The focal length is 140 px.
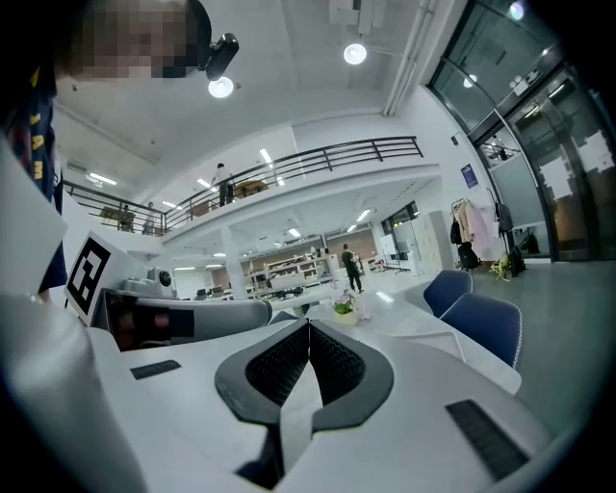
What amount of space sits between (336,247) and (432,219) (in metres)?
4.748

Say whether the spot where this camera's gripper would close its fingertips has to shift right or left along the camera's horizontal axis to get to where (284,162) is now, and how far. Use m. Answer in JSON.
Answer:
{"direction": "left", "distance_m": 0.605}

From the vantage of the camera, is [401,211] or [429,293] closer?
[429,293]

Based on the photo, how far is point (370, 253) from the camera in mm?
6676

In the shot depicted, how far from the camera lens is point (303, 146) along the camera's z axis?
11.163 feet

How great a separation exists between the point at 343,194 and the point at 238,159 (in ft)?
13.035

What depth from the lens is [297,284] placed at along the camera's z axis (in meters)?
2.913

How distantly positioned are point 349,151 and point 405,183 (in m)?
1.686

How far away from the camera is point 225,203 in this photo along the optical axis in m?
3.269

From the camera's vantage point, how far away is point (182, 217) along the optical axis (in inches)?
141.48

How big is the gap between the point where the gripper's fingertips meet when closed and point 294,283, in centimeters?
289.6

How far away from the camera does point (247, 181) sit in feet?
10.759

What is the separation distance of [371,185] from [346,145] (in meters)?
1.294

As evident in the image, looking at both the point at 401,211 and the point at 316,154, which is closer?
the point at 316,154

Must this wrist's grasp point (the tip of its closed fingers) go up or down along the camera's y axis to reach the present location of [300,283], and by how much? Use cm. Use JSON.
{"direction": "down", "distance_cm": 61.2}

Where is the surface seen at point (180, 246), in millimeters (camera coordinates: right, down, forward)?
(-3764, -145, 3458)

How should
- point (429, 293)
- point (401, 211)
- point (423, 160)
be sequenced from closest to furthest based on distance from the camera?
point (429, 293) < point (423, 160) < point (401, 211)

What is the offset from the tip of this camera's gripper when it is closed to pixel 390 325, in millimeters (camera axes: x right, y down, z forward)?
(385, 296, 478)

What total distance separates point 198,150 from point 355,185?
453.1 centimetres

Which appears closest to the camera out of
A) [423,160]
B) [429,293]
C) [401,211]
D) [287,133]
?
[429,293]

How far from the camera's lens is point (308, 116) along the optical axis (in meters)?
3.191

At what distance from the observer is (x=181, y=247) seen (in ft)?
12.246

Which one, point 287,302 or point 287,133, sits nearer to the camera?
point 287,302

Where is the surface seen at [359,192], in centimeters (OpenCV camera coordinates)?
(131.8, -153.9, 355.0)

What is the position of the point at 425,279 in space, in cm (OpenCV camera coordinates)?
(343.1, 84.6, 357.6)

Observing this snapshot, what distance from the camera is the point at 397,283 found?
414.2 cm

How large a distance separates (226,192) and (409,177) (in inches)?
175.49
